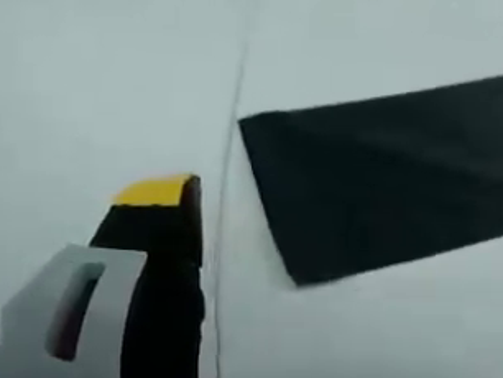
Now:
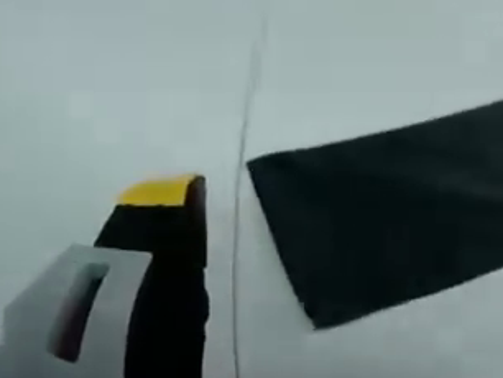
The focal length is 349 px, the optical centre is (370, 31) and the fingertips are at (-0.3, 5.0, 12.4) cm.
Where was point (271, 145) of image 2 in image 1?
[262, 105]
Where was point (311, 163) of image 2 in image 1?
[300, 125]
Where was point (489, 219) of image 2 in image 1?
[473, 193]
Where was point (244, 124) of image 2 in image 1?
[237, 85]
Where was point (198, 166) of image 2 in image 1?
[190, 147]
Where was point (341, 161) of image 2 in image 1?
[328, 125]
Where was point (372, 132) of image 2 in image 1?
[359, 98]
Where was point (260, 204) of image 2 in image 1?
[249, 160]
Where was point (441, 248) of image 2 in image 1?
[425, 217]
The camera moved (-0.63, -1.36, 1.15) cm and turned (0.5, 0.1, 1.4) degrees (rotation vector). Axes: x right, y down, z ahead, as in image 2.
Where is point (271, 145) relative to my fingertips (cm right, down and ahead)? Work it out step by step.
Match in image 1: (262, 105)
Lens distortion: too large to triangulate
Estimated depth ≈ 15.8 cm
Right of the camera ≈ -4.8 cm
Down from the camera ≈ 5.5 cm
Offset = (right, down, depth) - fingertips = (-4.8, 5.5, 15.8) - (-0.3, 5.0, 12.4) = (-4.5, 0.5, 3.4) cm
Between the fingers? no
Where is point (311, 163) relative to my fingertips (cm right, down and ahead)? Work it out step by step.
Match in image 1: (300, 125)
Lens distortion: too large to triangulate
Estimated depth ≈ 16.0 cm
Right of the camera ≈ -2.9 cm
Down from the camera ≈ 6.4 cm
Offset = (right, down, depth) - fingertips = (-2.9, 6.4, 16.0) - (-0.3, 5.0, 12.4) = (-2.6, 1.4, 3.6) cm
Between the fingers? no
